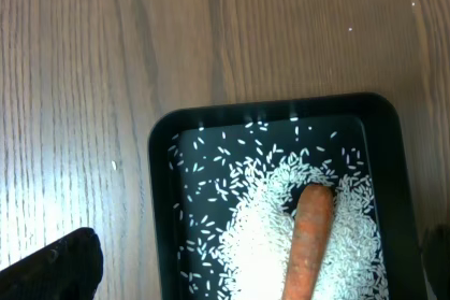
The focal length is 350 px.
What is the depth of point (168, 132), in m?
0.261
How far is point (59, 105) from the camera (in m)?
0.266
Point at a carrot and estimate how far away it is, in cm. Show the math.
Position in the image: (316, 201)
Endpoints: (291, 248), (324, 253)
Size in pixels = √((324 - 291)² + (253 - 248)²) = 33 px
Actual size ≈ 2.6 cm
Depth = focal length · actual size / size in pixels = 350 · 2.6 / 33 = 27.6 cm
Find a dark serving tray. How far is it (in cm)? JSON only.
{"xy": [359, 115], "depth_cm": 29.9}
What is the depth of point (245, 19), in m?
0.301
